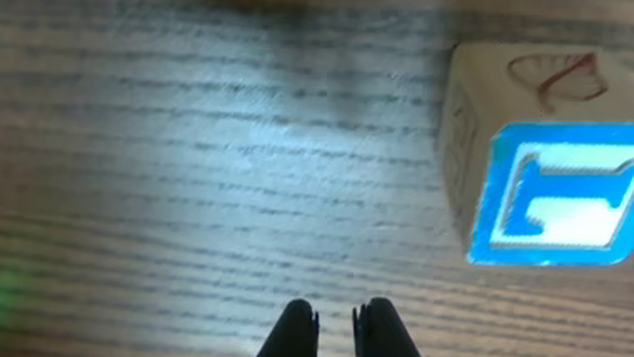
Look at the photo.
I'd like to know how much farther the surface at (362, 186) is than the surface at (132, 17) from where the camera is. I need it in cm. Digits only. 2.4
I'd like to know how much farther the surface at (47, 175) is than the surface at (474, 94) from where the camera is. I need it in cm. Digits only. 3.1
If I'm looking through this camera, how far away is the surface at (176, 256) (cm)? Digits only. 13.8
